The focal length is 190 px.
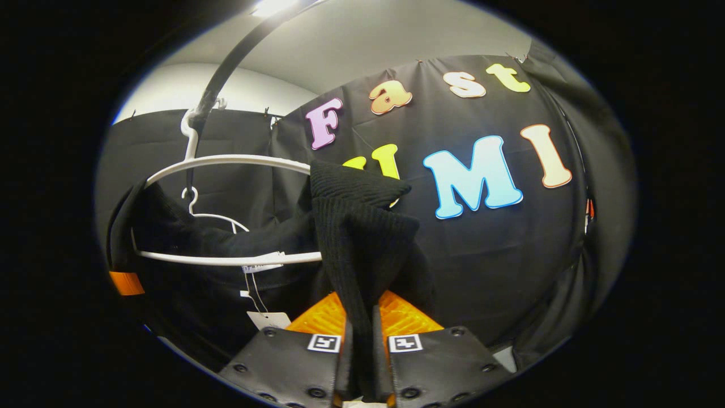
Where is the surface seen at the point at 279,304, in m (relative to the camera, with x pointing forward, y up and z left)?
(0.130, -0.102, 0.079)

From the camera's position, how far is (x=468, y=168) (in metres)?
0.557

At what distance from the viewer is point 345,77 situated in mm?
2173

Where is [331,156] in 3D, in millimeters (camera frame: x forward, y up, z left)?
(907, 306, 179)

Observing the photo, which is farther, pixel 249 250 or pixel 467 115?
pixel 467 115

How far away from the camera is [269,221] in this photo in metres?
1.102

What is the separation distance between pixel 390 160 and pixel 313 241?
2.189 feet

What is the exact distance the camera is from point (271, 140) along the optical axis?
1224 mm

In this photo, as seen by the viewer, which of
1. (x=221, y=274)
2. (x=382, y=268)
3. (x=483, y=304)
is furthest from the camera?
(x=483, y=304)

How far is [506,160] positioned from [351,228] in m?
0.674

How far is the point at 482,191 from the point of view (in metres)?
0.523

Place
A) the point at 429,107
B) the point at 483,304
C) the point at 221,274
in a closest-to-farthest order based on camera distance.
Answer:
the point at 221,274, the point at 483,304, the point at 429,107

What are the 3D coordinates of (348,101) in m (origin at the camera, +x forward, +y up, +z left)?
(0.890, 0.710, 0.099)

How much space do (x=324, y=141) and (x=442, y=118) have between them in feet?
2.121

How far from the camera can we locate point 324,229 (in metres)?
0.092

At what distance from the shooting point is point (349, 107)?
2.887 feet

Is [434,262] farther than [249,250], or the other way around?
[434,262]

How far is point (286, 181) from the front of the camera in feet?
3.497

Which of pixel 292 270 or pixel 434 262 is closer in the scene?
pixel 292 270

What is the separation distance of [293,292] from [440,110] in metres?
0.834

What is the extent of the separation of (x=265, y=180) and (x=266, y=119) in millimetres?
686

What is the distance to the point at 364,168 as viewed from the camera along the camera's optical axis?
0.793 meters

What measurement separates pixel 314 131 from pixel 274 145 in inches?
16.95
